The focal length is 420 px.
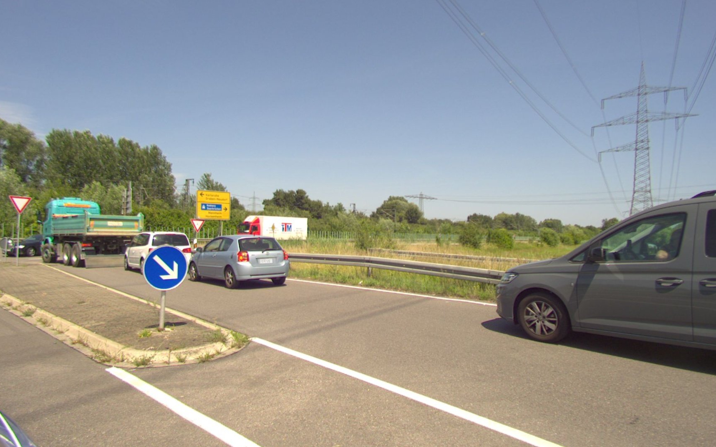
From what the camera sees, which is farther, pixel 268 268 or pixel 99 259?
pixel 99 259

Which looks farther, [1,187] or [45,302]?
[1,187]

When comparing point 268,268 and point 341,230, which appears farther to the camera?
point 341,230

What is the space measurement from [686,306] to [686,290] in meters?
0.16

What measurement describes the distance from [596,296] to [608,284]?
18 centimetres

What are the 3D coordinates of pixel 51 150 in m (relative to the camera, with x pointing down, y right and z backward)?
(-12.66, -54.87, -71.85)

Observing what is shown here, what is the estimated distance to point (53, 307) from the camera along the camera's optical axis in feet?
25.2

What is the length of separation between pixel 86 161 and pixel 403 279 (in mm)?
79050

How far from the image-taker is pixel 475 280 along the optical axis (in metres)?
9.75

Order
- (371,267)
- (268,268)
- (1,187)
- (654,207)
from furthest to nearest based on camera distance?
(1,187) > (371,267) > (268,268) > (654,207)

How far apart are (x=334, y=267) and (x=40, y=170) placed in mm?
78942

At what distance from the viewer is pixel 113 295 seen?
30.9ft

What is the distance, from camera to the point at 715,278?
425 cm

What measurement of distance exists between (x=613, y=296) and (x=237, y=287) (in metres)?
8.62

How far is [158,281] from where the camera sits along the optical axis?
43.3 feet

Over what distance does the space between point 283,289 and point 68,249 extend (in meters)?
14.8

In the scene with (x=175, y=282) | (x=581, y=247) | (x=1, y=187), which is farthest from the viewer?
(x=1, y=187)

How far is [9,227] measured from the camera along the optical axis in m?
35.1

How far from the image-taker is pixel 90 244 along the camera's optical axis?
62.2 ft

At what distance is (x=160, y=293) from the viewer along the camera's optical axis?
1036cm

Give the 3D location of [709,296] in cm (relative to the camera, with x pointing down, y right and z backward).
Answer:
(69, 343, -424)

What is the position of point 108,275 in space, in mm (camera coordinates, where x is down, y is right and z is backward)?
(1951, -9577, -15535)

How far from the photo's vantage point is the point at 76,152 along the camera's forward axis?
2932 inches
